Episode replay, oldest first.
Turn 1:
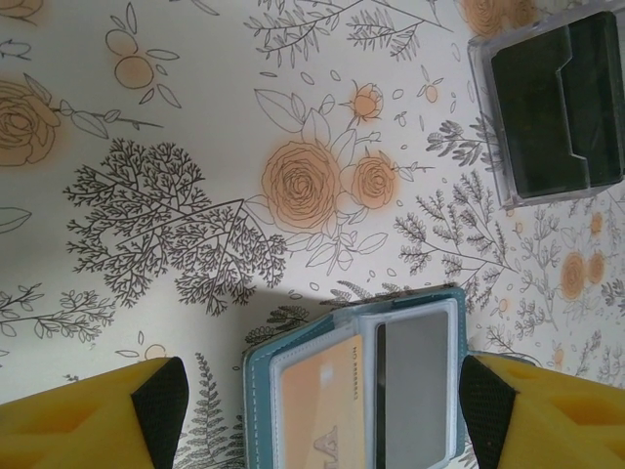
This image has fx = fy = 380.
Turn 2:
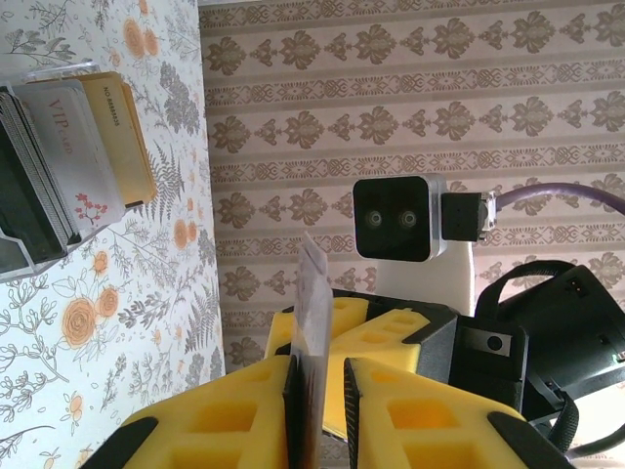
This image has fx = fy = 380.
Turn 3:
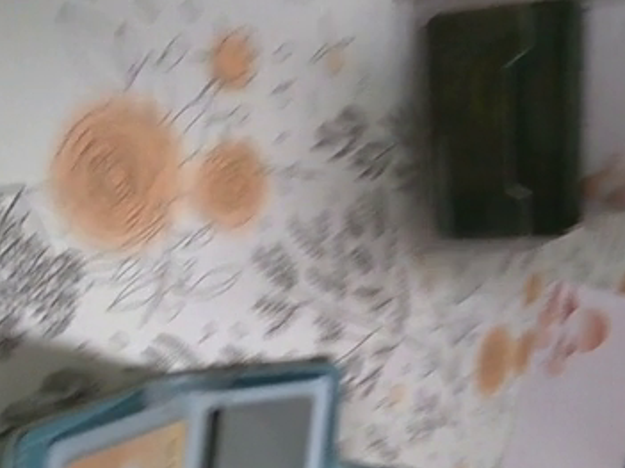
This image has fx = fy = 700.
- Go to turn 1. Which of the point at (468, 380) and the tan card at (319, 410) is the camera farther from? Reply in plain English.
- The tan card at (319, 410) is farther.
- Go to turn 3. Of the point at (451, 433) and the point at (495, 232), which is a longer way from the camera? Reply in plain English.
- It would be the point at (451, 433).
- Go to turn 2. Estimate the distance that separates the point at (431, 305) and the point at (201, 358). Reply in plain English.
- Best guess: 49.3 cm.
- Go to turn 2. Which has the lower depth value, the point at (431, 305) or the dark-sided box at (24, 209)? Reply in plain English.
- I'd say the point at (431, 305).
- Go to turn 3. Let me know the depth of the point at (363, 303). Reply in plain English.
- Close to 28.6 cm.
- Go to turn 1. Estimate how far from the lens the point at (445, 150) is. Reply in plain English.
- The camera is 21.9 cm from the point at (445, 150).
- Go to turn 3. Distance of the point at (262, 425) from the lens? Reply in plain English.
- Maybe 23.1 cm.
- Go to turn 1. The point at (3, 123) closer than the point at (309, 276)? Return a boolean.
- True
